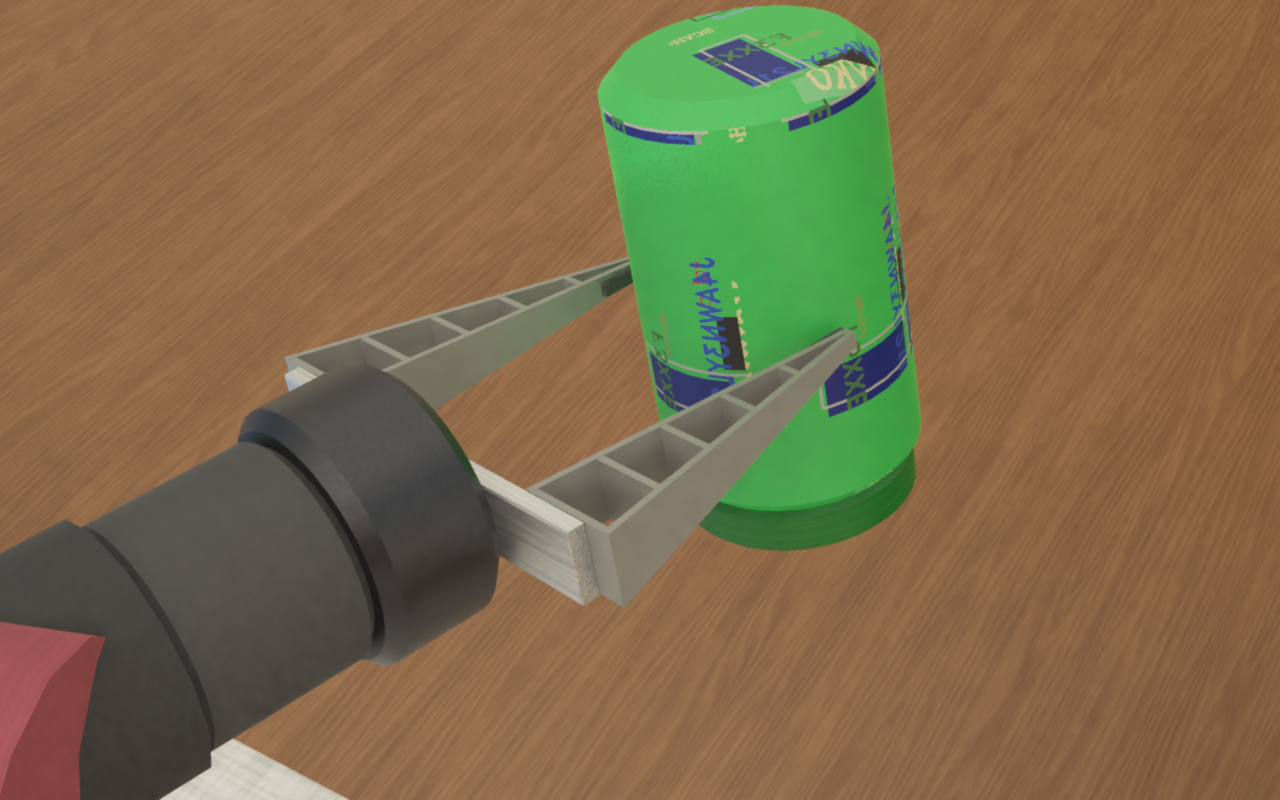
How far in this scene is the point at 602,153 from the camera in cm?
226.5

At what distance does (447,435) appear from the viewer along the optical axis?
498mm

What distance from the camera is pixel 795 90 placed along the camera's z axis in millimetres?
529

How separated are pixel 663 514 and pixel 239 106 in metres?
1.92

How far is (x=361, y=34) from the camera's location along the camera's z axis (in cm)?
243.4

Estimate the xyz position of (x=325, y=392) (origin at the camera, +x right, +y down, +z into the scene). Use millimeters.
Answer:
(-80, -2, 503)

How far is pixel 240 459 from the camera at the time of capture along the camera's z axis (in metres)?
0.49

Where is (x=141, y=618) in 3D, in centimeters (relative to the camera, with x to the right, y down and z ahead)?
(-11.4, 5.0, 45.5)

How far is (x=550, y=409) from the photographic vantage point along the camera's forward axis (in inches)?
77.01

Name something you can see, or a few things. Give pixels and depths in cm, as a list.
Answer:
- jar (771, 253): 54.5 cm

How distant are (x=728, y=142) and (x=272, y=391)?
1492mm

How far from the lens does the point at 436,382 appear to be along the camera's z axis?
1.896 feet

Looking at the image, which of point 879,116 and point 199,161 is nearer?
point 879,116

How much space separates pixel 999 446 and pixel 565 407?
1.396 feet

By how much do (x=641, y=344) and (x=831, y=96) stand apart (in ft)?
4.92

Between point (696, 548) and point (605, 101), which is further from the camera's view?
point (696, 548)

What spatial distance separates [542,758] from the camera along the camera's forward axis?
5.415ft

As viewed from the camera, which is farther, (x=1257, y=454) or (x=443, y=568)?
(x=1257, y=454)
